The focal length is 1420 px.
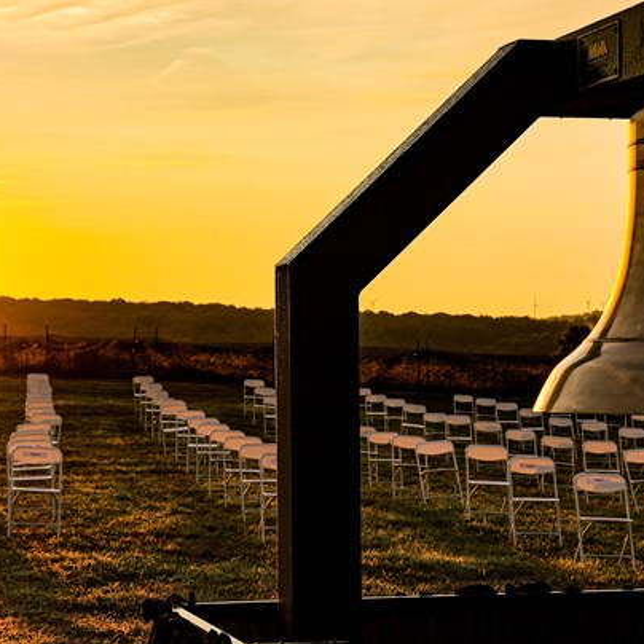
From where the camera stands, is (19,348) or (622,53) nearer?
(622,53)

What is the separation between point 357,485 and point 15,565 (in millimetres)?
8804

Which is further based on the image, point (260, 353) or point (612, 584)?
point (260, 353)

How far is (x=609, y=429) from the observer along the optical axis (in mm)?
27397

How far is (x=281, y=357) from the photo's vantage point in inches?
154

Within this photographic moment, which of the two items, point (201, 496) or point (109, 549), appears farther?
point (201, 496)

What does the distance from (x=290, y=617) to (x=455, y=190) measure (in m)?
1.27

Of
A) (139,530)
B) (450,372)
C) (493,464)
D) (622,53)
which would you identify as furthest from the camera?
(450,372)

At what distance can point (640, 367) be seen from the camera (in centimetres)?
293

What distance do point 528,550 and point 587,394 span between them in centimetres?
1107

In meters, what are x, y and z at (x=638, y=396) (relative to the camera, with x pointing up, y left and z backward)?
(-0.15, -0.63, -2.85)

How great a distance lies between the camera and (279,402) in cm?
395

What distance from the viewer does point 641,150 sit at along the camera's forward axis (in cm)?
323

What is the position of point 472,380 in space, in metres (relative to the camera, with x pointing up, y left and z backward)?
(-1.49, -3.84, -36.28)

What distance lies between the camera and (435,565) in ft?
41.5

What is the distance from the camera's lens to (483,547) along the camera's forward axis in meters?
13.8

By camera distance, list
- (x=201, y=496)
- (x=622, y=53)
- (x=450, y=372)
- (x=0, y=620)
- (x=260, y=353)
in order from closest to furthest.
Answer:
(x=622, y=53)
(x=0, y=620)
(x=201, y=496)
(x=450, y=372)
(x=260, y=353)

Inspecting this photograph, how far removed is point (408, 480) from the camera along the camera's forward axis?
2001 cm

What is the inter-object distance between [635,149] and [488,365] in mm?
34345

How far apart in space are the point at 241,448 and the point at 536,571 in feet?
12.1

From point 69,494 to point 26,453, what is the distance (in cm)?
433

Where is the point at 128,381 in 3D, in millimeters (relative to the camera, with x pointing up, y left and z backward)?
(-1749, 5673, -41290)

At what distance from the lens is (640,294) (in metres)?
3.16
